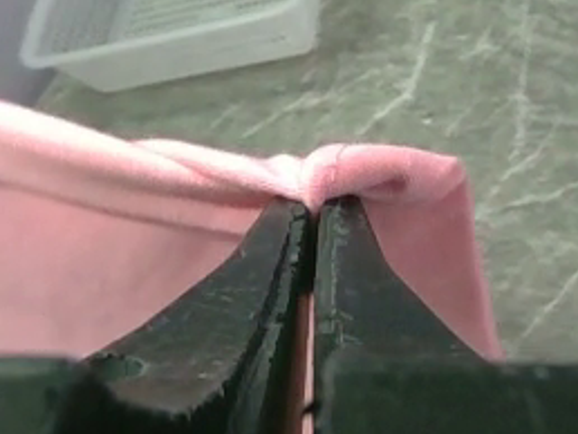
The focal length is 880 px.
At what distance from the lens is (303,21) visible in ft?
2.846

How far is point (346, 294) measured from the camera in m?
0.096

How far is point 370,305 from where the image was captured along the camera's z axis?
0.307 feet

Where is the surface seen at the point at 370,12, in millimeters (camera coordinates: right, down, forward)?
(88, -221, 928)

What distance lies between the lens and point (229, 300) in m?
0.096

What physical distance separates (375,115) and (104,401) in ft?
2.714

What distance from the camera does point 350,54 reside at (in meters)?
0.908

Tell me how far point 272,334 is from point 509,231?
670mm

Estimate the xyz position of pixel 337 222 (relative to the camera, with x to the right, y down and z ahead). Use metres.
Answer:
(0.007, 0.001, 0.123)

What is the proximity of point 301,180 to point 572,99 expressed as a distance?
0.684 metres

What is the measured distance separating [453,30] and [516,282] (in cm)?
29.1

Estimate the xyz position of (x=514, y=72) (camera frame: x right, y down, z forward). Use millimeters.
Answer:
(213, -136, 810)

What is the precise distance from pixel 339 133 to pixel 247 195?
0.718 metres

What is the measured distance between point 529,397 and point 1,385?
0.020m

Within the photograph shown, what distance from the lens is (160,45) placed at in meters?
0.900

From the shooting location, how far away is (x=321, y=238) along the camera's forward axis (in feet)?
0.389

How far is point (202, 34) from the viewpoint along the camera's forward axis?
87.3cm

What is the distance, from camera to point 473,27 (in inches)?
33.85
